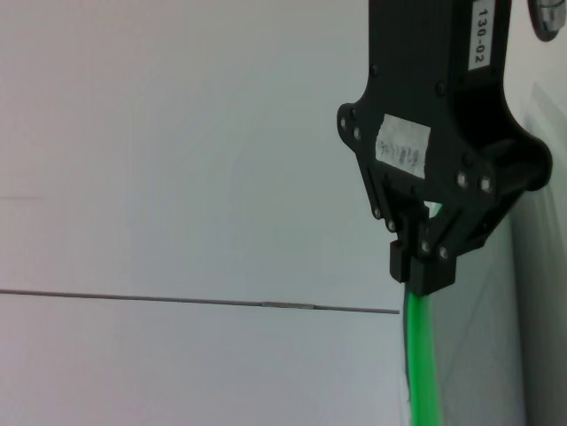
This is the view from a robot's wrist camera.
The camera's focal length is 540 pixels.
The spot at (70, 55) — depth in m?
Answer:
0.482 m
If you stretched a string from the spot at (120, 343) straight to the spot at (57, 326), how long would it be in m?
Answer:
0.055 m
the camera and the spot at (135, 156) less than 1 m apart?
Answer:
yep
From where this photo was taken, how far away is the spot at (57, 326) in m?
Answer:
0.451 m
